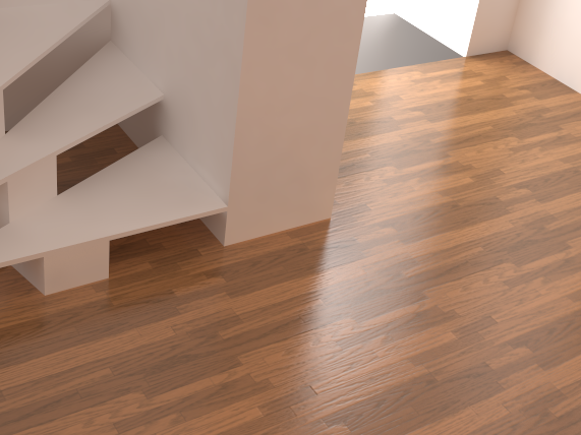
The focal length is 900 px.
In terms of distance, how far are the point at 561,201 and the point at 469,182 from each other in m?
0.43

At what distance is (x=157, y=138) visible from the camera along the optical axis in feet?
12.3

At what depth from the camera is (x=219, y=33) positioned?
3.16 meters

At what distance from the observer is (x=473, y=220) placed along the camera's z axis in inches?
152

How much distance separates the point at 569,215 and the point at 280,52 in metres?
1.64

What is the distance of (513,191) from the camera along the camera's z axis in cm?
410

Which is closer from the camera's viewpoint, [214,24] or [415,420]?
[415,420]

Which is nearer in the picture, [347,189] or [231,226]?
[231,226]

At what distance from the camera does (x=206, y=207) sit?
3.38m

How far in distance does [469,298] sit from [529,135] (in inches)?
59.0

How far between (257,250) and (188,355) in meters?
0.64

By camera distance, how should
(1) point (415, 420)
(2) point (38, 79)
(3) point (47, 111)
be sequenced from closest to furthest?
(1) point (415, 420) < (3) point (47, 111) < (2) point (38, 79)

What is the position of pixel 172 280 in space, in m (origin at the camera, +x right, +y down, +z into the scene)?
(-0.42, 0.22, 3.31)

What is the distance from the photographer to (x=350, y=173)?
13.3 ft

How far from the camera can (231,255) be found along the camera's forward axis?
11.4 ft

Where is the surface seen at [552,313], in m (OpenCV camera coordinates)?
(0.99, 0.37, 3.38)

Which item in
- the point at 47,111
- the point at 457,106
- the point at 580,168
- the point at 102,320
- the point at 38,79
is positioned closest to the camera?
the point at 102,320

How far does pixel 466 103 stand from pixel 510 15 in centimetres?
91

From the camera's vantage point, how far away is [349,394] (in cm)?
293

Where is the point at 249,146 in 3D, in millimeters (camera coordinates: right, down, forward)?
(-147, -258, 3299)

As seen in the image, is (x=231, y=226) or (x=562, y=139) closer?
(x=231, y=226)

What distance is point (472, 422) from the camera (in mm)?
2880

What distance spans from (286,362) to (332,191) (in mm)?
893
